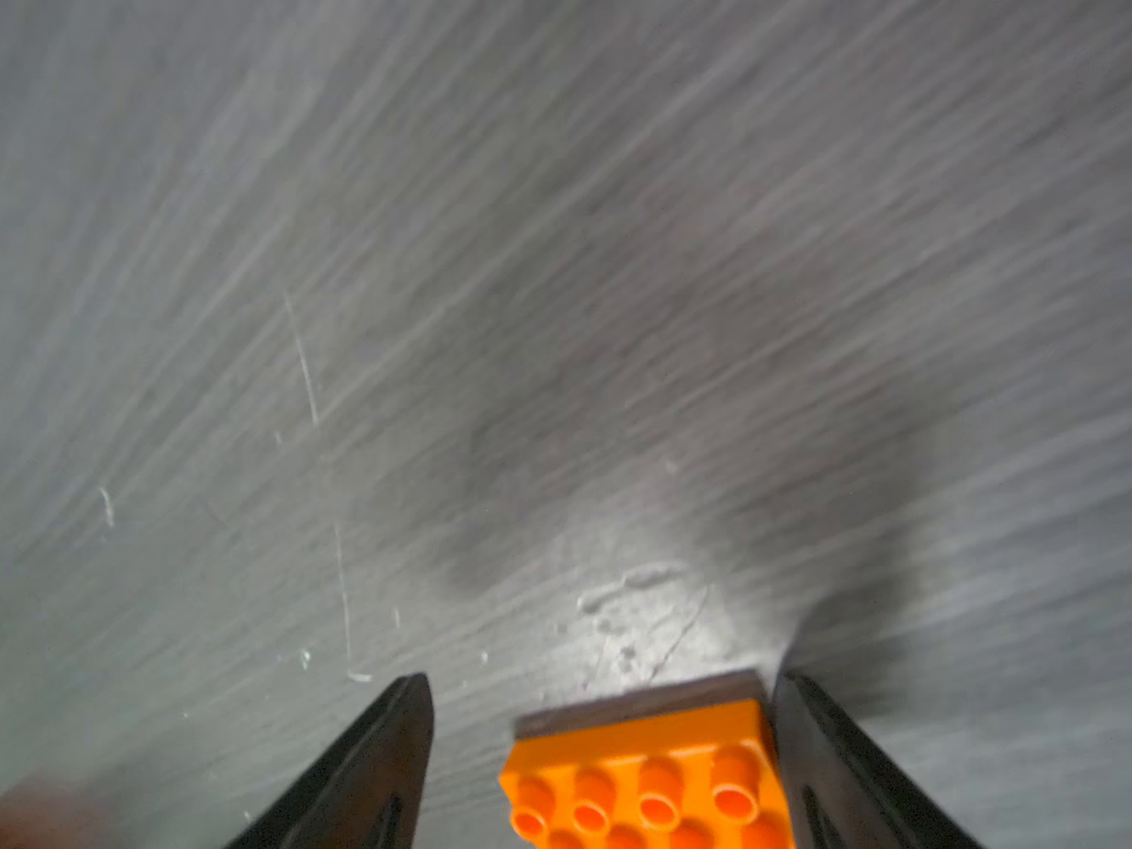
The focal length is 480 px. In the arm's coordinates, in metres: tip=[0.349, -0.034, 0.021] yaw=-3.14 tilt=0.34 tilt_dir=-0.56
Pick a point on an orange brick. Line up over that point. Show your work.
Orange brick: pixel (661, 782)
Going straight down, the gripper lands at: (632, 668)
Gap right in the picture ≈ 0.009 m
Gap up in the picture ≈ -0.015 m
Picture right, in the arm's axes = (cos(yaw), sin(yaw)) = (cos(-3.14), sin(-3.14)) = (-1.000, -0.002)
Picture up, in the arm's axes = (-sin(yaw), cos(yaw)) = (0.002, -1.000)
Move = gap right × picture right + gap up × picture up = 0.009 × (-1.000, -0.002) + (-0.015) × (0.002, -1.000) = (-0.009, 0.015) m
New position = tip + move = (0.349, -0.034) + (-0.009, 0.015) = (0.340, -0.019) m
Length of the move = √((-0.009)² + 0.015²) = 0.017 m
Already lined up (within 0.02 m)? 0.017 < 0.02, so yes
